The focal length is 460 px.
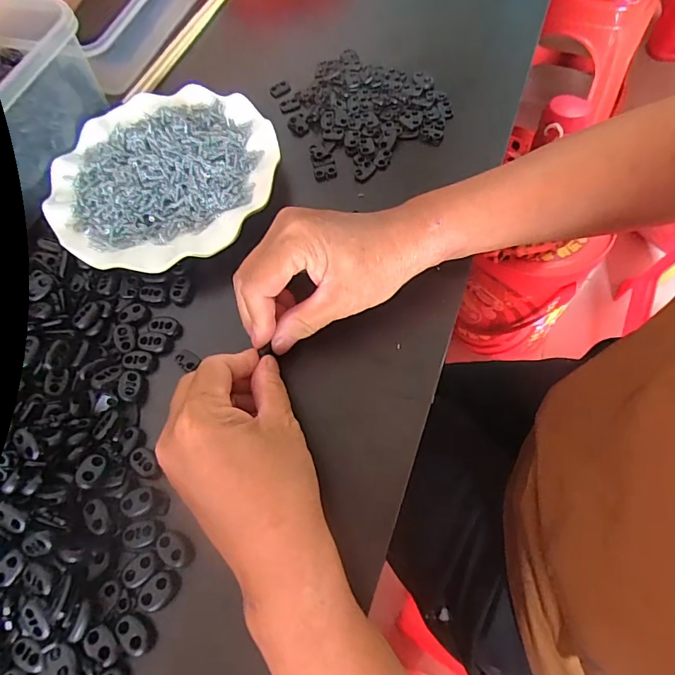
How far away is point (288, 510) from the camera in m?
0.21

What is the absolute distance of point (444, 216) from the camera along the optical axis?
28.2 centimetres

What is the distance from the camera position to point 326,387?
297 mm

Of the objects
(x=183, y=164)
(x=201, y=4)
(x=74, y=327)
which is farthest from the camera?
(x=201, y=4)

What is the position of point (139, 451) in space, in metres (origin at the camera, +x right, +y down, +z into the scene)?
(-0.123, 0.070, 0.288)

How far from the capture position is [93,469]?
0.28m

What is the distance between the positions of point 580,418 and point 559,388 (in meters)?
0.04

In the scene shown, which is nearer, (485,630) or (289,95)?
(485,630)

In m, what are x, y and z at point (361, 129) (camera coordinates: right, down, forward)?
(0.020, -0.175, 0.390)

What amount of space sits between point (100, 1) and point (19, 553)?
2.217ft

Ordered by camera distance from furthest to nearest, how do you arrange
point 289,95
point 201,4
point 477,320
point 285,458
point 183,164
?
point 477,320 > point 201,4 > point 289,95 > point 183,164 > point 285,458

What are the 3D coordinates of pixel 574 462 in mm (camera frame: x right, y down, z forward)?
(146, 77, 287)

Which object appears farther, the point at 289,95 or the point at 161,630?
the point at 289,95

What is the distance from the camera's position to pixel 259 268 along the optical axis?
0.27 m

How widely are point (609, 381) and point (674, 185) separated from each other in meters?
0.13

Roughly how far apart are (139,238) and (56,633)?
0.26m

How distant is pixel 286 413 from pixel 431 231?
5.42 inches

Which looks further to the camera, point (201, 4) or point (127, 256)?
point (201, 4)

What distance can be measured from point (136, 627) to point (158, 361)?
160 millimetres

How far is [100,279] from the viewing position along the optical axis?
1.117 ft

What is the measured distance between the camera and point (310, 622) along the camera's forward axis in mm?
195

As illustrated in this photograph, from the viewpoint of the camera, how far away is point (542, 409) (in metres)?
0.35

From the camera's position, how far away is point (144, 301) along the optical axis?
33.9 cm
